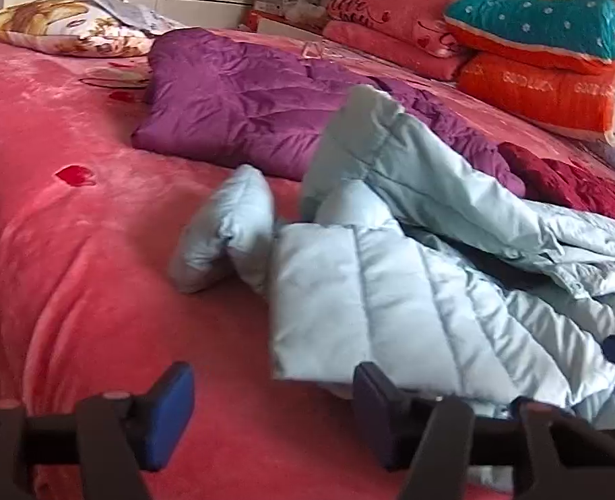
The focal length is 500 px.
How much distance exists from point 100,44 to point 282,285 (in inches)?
29.88

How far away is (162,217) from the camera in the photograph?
0.41 metres

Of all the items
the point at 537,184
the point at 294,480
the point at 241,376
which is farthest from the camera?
the point at 537,184

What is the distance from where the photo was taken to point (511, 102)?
1.43 m

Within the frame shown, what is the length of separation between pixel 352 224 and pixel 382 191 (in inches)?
1.84

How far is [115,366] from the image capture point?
0.28m

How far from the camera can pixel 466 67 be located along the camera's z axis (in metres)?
1.56

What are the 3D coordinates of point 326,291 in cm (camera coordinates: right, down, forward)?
(1.0, 2.1, 25.3)

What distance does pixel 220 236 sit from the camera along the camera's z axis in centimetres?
30.4

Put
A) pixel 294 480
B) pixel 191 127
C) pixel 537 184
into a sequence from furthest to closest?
pixel 537 184 > pixel 191 127 > pixel 294 480

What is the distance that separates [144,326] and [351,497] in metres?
0.16

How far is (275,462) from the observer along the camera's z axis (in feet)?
0.80

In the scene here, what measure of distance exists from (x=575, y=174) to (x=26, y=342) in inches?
31.14

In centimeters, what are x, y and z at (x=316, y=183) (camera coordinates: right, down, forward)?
(0.7, -5.1, 38.4)

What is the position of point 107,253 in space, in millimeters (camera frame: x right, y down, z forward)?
(-148, 2, 353)

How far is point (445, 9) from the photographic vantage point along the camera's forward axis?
60.09 inches

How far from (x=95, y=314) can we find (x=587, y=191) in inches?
27.00

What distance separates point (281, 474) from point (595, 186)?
0.68m

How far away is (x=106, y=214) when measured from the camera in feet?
1.29

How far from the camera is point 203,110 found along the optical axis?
0.53 metres

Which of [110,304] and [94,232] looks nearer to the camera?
[110,304]

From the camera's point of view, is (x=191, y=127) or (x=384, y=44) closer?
(x=191, y=127)

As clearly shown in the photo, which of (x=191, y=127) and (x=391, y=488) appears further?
(x=191, y=127)
